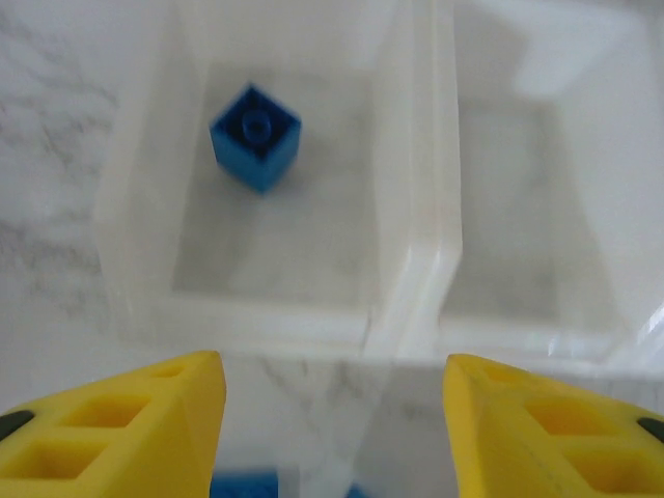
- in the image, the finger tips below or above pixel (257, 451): Above.
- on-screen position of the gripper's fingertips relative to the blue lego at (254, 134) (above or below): Below.
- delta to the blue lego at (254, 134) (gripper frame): 4 cm left, 2 cm up, 13 cm forward.
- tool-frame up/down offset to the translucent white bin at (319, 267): 5 cm down.
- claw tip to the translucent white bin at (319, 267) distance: 13 cm.
